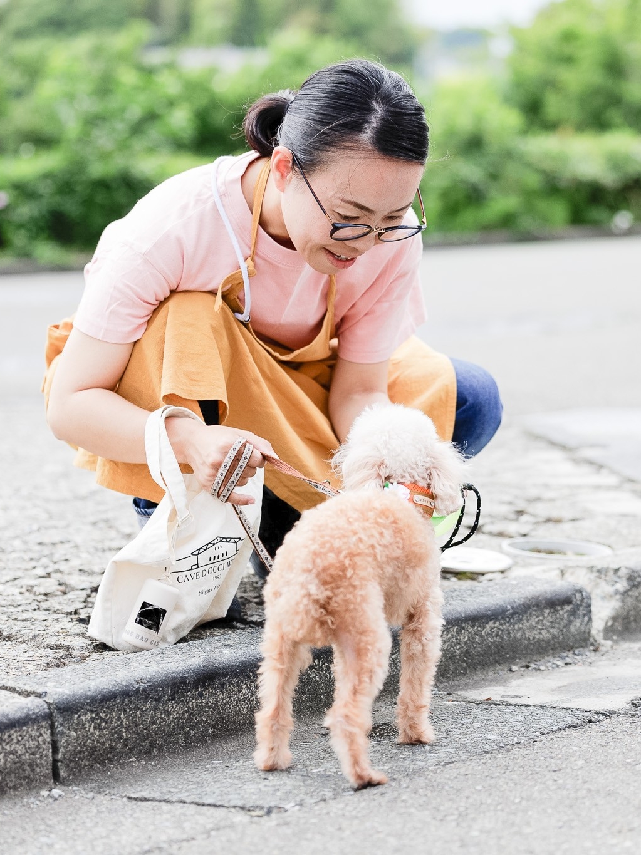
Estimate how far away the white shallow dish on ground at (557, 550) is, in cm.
435.5
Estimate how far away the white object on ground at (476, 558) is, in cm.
407.8
